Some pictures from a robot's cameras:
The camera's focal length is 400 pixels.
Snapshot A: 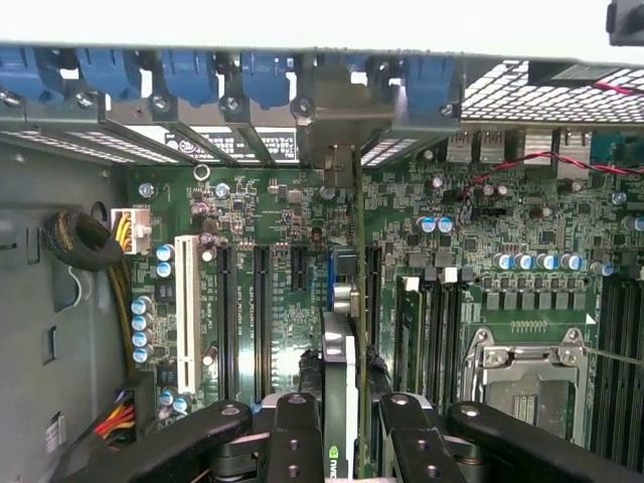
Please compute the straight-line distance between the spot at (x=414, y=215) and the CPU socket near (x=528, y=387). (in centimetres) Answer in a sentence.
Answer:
The actual distance between the spot at (x=414, y=215) and the CPU socket near (x=528, y=387) is close to 12.6 cm.
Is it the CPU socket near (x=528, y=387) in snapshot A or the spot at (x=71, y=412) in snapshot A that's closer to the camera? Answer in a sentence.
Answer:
Comparing the CPU socket near (x=528, y=387) in snapshot A and the spot at (x=71, y=412) in snapshot A, the smaller distance from the camera belongs to the spot at (x=71, y=412) in snapshot A.
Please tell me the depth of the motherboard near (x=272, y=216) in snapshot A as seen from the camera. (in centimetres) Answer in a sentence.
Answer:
The motherboard near (x=272, y=216) in snapshot A lies at roughly 22.5 cm from the camera.
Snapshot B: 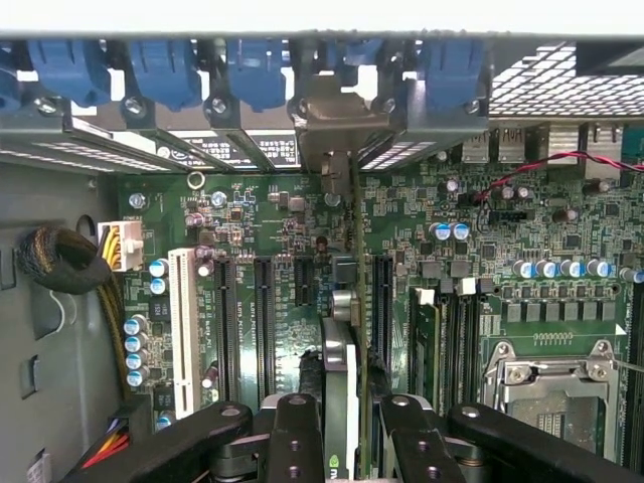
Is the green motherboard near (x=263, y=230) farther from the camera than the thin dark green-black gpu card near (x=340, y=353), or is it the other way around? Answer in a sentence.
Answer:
Of the green motherboard near (x=263, y=230) and the thin dark green-black gpu card near (x=340, y=353), the more distant from the viewpoint is the green motherboard.
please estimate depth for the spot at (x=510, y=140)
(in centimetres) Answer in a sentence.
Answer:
From where the picture was taken, the spot at (x=510, y=140) is about 19.0 cm away.
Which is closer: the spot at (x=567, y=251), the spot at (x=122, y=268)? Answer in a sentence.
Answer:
Of the spot at (x=567, y=251) and the spot at (x=122, y=268), the one in front from the camera's view is the spot at (x=122, y=268).
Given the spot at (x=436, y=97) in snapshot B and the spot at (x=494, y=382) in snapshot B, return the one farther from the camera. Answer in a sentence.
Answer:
When the spot at (x=436, y=97) in snapshot B and the spot at (x=494, y=382) in snapshot B are compared by camera distance, the farther is the spot at (x=494, y=382) in snapshot B.
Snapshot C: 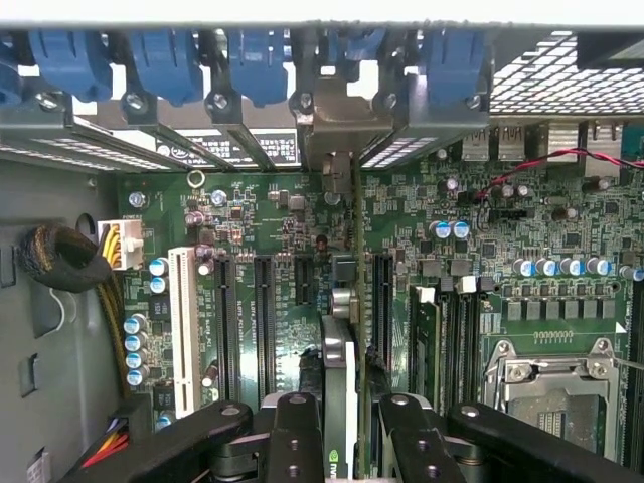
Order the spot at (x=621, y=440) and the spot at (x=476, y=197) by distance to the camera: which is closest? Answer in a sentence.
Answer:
Of the spot at (x=621, y=440) and the spot at (x=476, y=197), the lower depth value goes to the spot at (x=476, y=197).
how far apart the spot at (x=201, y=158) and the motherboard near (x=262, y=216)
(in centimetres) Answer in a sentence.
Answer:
The real-world distance between the spot at (x=201, y=158) and the motherboard near (x=262, y=216) is approximately 4.8 cm.
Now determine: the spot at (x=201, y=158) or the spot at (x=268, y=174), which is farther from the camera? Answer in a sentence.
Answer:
Between the spot at (x=201, y=158) and the spot at (x=268, y=174), the one lying at greater depth is the spot at (x=268, y=174).
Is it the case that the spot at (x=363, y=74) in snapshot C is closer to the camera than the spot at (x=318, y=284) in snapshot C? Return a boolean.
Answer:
True
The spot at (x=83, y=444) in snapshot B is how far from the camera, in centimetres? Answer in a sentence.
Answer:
The z-distance from the camera to the spot at (x=83, y=444) in snapshot B is 18.3 cm.
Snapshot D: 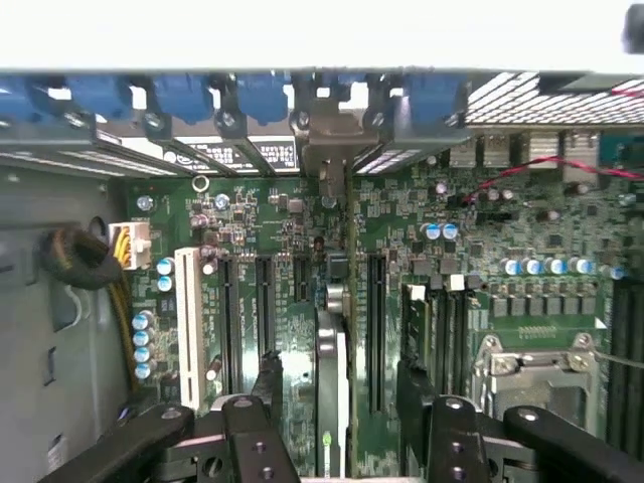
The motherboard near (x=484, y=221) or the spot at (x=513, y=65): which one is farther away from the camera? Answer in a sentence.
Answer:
Of the motherboard near (x=484, y=221) and the spot at (x=513, y=65), the one with the larger depth is the motherboard near (x=484, y=221).
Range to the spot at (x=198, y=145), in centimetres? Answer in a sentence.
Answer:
The spot at (x=198, y=145) appears at a camera distance of 12.8 cm.
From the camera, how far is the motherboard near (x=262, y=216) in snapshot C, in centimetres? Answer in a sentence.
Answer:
Relative to the camera, the motherboard near (x=262, y=216) in snapshot C sits at a depth of 20.7 cm.
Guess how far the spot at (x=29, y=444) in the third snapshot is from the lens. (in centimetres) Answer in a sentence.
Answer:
From where the picture was taken, the spot at (x=29, y=444) in the third snapshot is about 15.0 cm away.
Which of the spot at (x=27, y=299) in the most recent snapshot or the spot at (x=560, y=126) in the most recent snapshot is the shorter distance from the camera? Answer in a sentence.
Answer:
Comparing how far the spot at (x=27, y=299) in the most recent snapshot and the spot at (x=560, y=126) in the most recent snapshot are from the camera, the nearer is the spot at (x=27, y=299) in the most recent snapshot.
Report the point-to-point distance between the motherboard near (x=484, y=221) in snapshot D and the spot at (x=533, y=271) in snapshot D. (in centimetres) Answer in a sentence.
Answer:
The 3D distance between the motherboard near (x=484, y=221) in snapshot D and the spot at (x=533, y=271) in snapshot D comes to 3.9 cm.
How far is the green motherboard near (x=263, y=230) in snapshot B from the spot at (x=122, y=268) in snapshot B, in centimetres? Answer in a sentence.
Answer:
The distance from the green motherboard near (x=263, y=230) in snapshot B to the spot at (x=122, y=268) in snapshot B is 6.9 cm.
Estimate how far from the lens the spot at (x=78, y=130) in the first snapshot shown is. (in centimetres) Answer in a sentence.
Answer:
The photo places the spot at (x=78, y=130) in the first snapshot shown at a depth of 12.1 cm.
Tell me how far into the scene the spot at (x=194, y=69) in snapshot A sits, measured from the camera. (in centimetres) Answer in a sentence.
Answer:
The depth of the spot at (x=194, y=69) in snapshot A is 9.8 cm.
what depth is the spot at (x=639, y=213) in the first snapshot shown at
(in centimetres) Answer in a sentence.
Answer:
The spot at (x=639, y=213) in the first snapshot shown appears at a camera distance of 23.3 cm.
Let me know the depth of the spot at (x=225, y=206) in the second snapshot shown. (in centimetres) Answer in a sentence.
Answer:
The camera sees the spot at (x=225, y=206) in the second snapshot shown at a depth of 20.7 cm.
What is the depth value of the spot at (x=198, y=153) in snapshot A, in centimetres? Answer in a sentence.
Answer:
The spot at (x=198, y=153) in snapshot A appears at a camera distance of 18.5 cm.
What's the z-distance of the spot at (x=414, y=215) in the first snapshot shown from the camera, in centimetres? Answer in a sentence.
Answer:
In camera coordinates, the spot at (x=414, y=215) in the first snapshot shown has a depth of 22.7 cm.
